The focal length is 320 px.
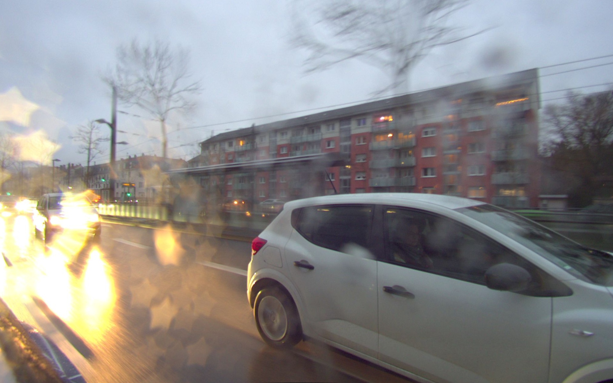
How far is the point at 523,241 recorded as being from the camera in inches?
113

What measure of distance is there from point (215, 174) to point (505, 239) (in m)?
14.1

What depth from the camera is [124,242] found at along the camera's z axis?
10334 mm

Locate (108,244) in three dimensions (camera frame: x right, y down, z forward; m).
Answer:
(-6.09, 1.66, 10.05)

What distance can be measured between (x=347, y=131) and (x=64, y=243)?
151 feet

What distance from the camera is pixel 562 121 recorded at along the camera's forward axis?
27943 millimetres

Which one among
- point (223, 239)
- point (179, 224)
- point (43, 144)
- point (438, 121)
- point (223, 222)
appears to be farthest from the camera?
point (438, 121)

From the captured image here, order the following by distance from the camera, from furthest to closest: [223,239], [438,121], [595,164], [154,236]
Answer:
[438,121]
[595,164]
[154,236]
[223,239]

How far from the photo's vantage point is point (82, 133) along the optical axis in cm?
2488

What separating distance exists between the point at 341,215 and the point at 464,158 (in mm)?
41451

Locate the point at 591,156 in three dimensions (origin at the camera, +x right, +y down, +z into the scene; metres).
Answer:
(24.96, -2.85, 27.49)

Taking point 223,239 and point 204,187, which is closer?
point 223,239

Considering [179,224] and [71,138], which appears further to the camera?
[71,138]

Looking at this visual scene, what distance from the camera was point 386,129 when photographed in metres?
45.6

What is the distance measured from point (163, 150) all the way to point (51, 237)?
723 cm

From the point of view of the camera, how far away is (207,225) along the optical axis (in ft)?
46.7

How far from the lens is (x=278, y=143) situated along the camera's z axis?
196 ft

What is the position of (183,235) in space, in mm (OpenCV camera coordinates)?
(-4410, 1641, 11874)

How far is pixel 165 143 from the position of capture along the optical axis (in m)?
17.3

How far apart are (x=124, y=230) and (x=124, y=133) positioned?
32.0 feet

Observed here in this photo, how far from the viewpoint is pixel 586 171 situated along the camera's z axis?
3116cm

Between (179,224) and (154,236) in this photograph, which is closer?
(154,236)

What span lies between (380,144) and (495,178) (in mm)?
15231
